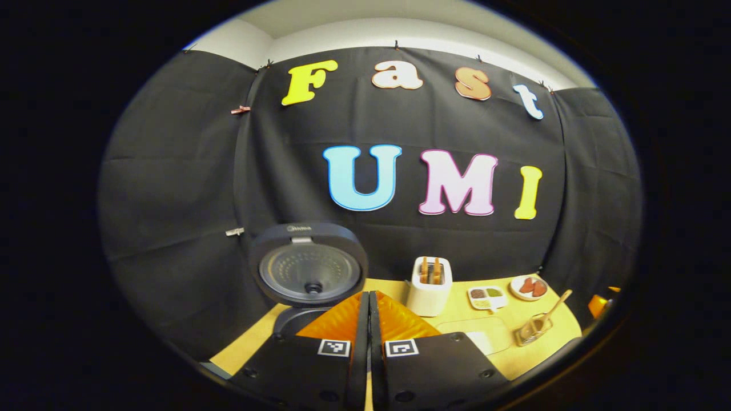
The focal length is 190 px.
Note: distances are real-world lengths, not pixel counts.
Distance of the spot at pixel [509, 208] relative to the spot at pixel [247, 301]? No need to be exact. Tell me briefly.
=> About 56 inches.
How far from the camera would you say the spot at pixel [509, 208] is? No need to be exact. Tell me briefly.
=> Estimated at 25 inches.
What's the distance from my viewpoint to the spot at pixel [297, 221]? No need to be exact. Tell me briefly.
=> 30 inches.
Okay, the spot at pixel [247, 301] versus the spot at pixel [219, 145]: which one's closer to the camera? Tell me briefly.
=> The spot at pixel [219, 145] is closer.
What's the depth of the spot at pixel [261, 200] in this frame? No need to be exact. Tell me briefly.
=> Looks like 31 inches.
Determine whether the spot at pixel [232, 178] is positioned at a distance of less than 40 inches from the camera.
=> Yes
At what distance from the camera does the spot at pixel [435, 204] appear? No need to be exact. Tell me briefly.
=> About 27 inches from the camera.
